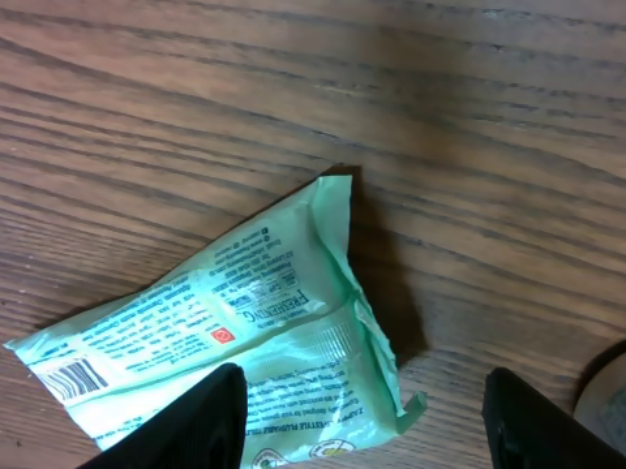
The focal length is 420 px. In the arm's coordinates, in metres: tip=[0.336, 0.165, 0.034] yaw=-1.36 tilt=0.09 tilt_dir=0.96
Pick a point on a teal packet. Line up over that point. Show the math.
Teal packet: pixel (258, 306)
Spot straight below the gripper: (375, 322)
Error right in the picture ≈ -0.033 m
Error up in the picture ≈ 0.004 m
Picture right, in the arm's axes = (cos(yaw), sin(yaw)) = (cos(-1.36), sin(-1.36)) = (0.209, -0.978)
Picture up, in the arm's axes = (-sin(yaw), cos(yaw)) = (0.978, 0.209)
Move = error right * picture right + error up * picture up = -0.033 * (0.209, -0.978) + 0.004 * (0.978, 0.209) = (-0.003, 0.033) m
Goal = tip + move = (0.336, 0.165) + (-0.003, 0.033) = (0.333, 0.198) m
Length of the move = sqrt((-0.003)^2 + 0.033^2) = 0.033 m
Lined up before the move (within 0.02 m)? 0.033 >= 0.02, so no
